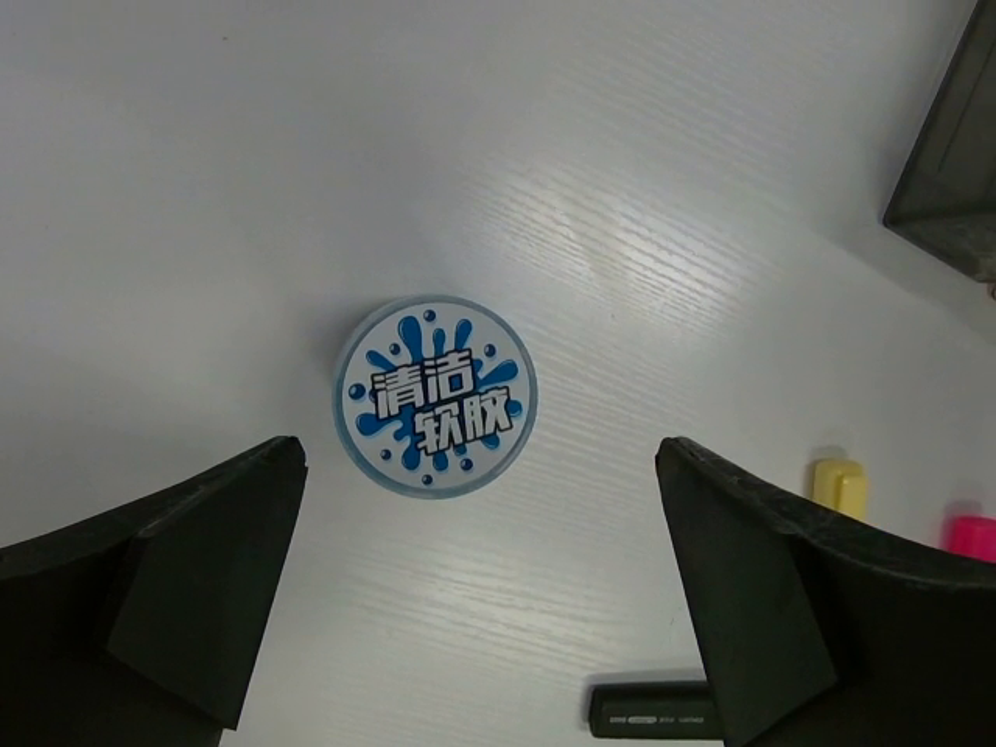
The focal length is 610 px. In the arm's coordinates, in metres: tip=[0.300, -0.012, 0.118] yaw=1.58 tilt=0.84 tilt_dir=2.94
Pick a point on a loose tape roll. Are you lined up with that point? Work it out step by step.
Loose tape roll: pixel (436, 397)
Going straight down, the gripper lands at: (453, 425)
Offset right in the picture ~ -0.005 m
Offset up in the picture ~ 0.008 m
Picture right, in the arm's axes = (cos(yaw), sin(yaw)) = (cos(1.58), sin(1.58)) = (-0.009, 1.000)
Picture up, in the arm's axes = (-sin(yaw), cos(yaw)) = (-1.000, -0.009)
Move = offset right * picture right + offset up * picture up = -0.005 * (-0.009, 1.000) + 0.008 * (-1.000, -0.009) = (-0.008, -0.005) m
Target = tip + move = (0.300, -0.012) + (-0.008, -0.005) = (0.292, -0.017) m
Distance to move = sqrt((-0.008)**2 + (-0.005)**2) = 0.009 m
Lined up (within 0.02 m)? 0.009 < 0.02, so yes
